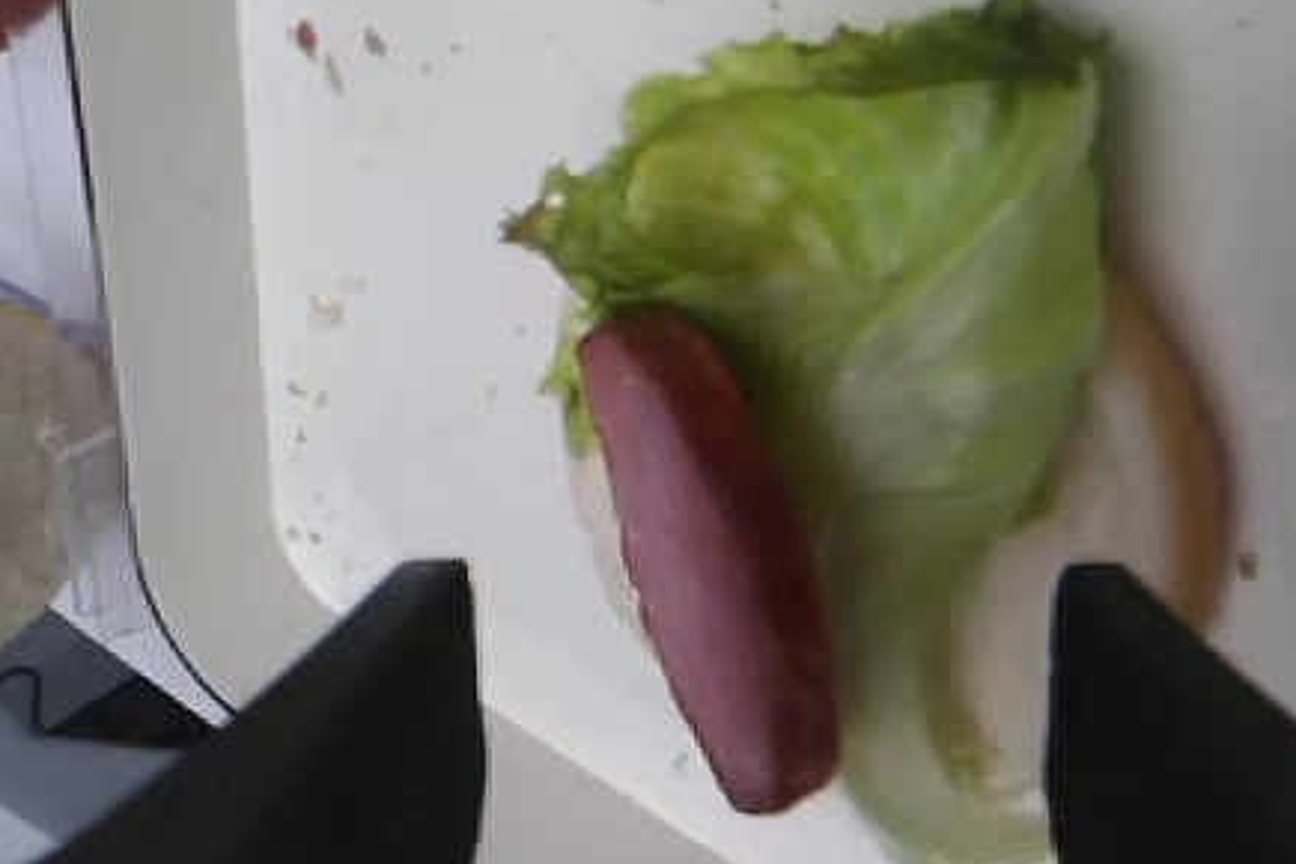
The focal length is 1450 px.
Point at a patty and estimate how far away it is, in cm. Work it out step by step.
Pixel: (713, 540)
Opposite edges: (648, 309), (788, 808)
Span in the image = √((788 - 648)² + (808 - 309)²) = 518 px
Physical span ≈ 5.8 cm
Depth = focal length · physical span / span in the image = 1450 · 5.8 / 518 = 16.2 cm
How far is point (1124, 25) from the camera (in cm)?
15.5
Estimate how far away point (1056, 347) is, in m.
0.149
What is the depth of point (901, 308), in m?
0.147
